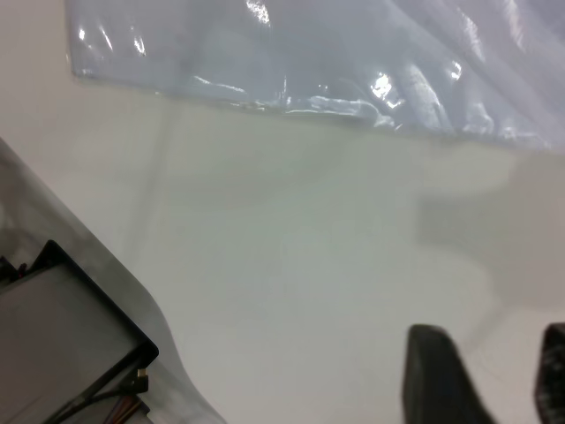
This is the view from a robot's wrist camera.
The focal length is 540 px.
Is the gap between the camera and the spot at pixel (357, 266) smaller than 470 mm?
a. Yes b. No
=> a
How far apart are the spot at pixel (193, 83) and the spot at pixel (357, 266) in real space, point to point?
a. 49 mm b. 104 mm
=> b
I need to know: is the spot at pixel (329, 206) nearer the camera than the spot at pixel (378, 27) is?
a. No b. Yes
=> a
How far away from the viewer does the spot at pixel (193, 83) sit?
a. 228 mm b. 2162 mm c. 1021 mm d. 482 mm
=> a
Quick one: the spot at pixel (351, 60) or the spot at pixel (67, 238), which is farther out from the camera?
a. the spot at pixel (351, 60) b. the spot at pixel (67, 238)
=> b
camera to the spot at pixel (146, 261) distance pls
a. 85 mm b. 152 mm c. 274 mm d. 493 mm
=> c
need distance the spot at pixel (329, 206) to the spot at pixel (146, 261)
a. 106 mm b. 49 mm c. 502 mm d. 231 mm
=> a
